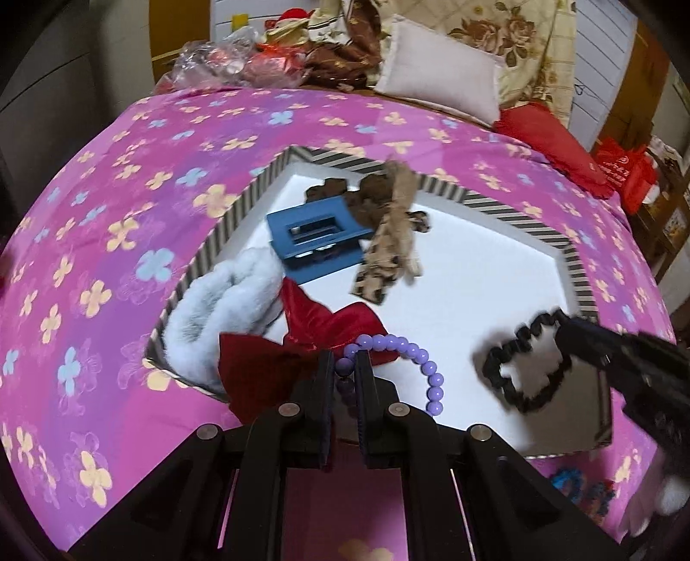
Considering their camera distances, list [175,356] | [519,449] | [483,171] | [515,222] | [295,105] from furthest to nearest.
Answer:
[295,105]
[483,171]
[515,222]
[519,449]
[175,356]

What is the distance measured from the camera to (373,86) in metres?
0.61

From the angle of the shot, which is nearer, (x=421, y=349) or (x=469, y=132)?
(x=421, y=349)

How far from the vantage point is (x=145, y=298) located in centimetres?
16.4

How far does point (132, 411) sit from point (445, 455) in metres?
0.18

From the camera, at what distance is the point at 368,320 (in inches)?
6.26

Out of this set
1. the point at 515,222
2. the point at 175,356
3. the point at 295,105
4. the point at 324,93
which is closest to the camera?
the point at 175,356

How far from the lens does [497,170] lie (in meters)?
0.35

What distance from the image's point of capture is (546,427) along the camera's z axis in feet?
0.47

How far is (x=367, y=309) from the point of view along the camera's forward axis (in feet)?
0.53

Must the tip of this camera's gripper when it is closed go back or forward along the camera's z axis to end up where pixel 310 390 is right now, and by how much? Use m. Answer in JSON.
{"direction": "back", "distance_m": 0.042}

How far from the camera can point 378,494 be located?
0.386 ft

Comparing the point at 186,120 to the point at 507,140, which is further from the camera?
the point at 507,140

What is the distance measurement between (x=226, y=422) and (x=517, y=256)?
0.959 feet

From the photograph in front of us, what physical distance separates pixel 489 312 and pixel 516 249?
0.338 ft

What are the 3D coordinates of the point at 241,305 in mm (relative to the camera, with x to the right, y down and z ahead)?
(-52, 8, 124)

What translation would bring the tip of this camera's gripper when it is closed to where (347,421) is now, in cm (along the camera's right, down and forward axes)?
(0.2, 4.1, 1.0)

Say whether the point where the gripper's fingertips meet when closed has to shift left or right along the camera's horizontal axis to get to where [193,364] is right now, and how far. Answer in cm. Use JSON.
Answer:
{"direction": "left", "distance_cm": 6.8}

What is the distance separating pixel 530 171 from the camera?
392mm

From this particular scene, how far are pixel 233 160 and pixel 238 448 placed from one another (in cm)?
31.0

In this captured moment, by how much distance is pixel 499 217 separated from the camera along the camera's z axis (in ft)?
0.77

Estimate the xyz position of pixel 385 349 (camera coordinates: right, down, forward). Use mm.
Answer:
(24, 36, 156)

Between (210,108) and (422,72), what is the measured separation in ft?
1.97

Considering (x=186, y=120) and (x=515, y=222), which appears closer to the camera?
(x=515, y=222)

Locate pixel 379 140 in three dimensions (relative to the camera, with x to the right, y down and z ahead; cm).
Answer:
(4.9, -21.3, 33.4)

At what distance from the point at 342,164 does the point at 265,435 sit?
23.8cm

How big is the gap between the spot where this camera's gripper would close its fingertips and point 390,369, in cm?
4.2
